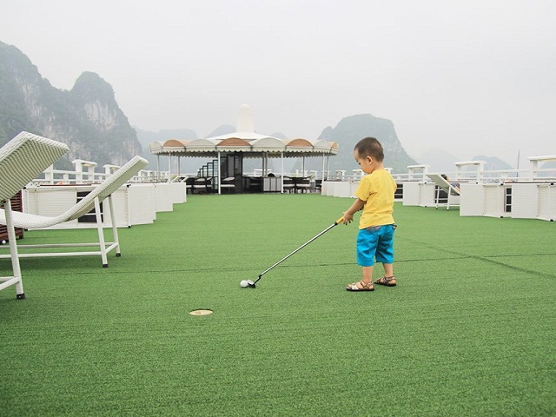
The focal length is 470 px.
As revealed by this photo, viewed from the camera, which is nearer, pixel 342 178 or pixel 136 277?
pixel 136 277

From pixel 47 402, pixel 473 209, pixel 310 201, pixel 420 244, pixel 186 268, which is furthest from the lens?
pixel 310 201

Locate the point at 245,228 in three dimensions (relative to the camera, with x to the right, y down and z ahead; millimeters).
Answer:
(-474, 285, 6910)

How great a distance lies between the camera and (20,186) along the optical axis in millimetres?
2776

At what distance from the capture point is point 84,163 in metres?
10.5

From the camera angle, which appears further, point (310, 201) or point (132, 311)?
point (310, 201)

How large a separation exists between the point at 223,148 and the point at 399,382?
2214 centimetres

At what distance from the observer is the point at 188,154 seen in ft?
91.6

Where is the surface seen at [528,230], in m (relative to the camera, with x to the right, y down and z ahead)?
(3.47, 0.31, 6.50)

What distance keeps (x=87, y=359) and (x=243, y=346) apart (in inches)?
24.2

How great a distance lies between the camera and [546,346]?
1.93m

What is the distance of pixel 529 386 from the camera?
62.0 inches

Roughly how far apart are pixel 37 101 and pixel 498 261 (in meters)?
88.7

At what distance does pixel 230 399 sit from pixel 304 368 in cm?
35

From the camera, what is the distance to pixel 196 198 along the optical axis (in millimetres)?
17875

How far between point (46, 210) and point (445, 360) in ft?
21.8

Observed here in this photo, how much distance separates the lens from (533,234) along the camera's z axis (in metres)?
6.04

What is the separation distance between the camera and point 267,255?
173 inches

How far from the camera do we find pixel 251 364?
1.79m

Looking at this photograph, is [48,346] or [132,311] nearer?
[48,346]

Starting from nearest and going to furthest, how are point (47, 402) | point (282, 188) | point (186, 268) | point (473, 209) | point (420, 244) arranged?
point (47, 402) < point (186, 268) < point (420, 244) < point (473, 209) < point (282, 188)

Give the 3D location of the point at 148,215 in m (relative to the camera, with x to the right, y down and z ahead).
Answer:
(-2.12, 0.11, 7.81)

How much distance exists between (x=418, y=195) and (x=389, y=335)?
11.3 m
